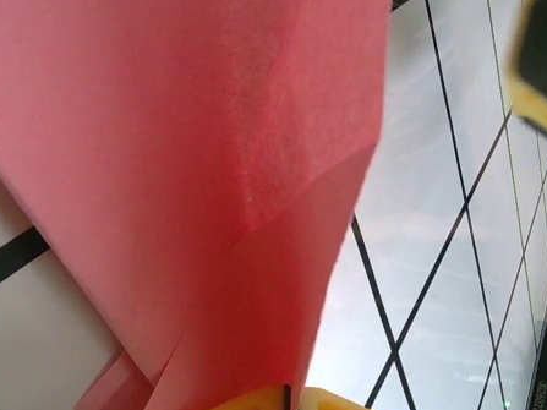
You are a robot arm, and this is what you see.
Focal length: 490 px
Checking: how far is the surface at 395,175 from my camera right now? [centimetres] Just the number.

16.7

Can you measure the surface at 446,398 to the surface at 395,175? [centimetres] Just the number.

10.5

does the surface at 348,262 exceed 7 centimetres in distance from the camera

yes

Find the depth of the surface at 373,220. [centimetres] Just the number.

15.3

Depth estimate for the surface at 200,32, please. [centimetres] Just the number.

9.5

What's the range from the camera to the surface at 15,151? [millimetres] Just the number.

68

